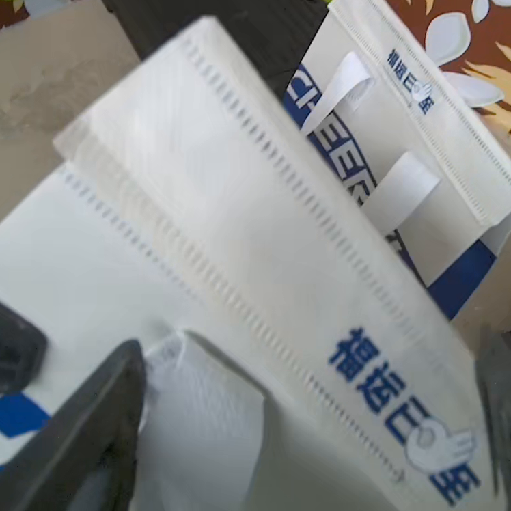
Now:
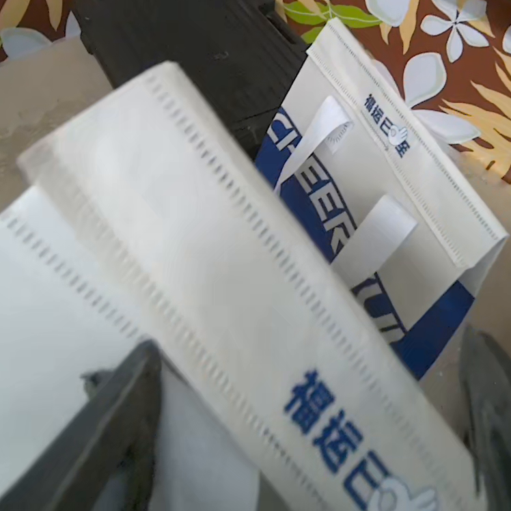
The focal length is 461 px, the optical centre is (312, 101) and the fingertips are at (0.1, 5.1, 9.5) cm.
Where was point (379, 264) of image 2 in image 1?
[399, 221]
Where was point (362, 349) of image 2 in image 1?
[408, 309]
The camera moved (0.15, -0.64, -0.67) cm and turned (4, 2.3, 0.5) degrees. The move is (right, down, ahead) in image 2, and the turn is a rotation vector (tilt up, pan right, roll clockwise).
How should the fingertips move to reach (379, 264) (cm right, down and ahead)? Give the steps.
In image 1: (399, 221)
Lens distortion: small, but non-square pixels can throw off triangulation
Estimated depth ~ 28.4 cm
Right of the camera ~ 4.1 cm
Down from the camera ~ 9.3 cm
Offset = (right, down, depth) - fingertips = (4.1, 9.3, 28.4) - (0.1, 5.1, 9.5) = (4.0, 4.2, 18.9) cm
Between the fingers? no
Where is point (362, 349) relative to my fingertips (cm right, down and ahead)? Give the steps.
In image 1: (408, 309)
Lens distortion: small, but non-square pixels can throw off triangulation
Estimated depth ~ 9.5 cm
Right of the camera ~ 1.0 cm
Down from the camera ~ 4.7 cm
Offset = (right, down, depth) - fingertips = (1.0, 4.7, 9.5) - (0.1, 5.1, 9.5) = (0.9, -0.4, 0.0) cm
Between the fingers? yes
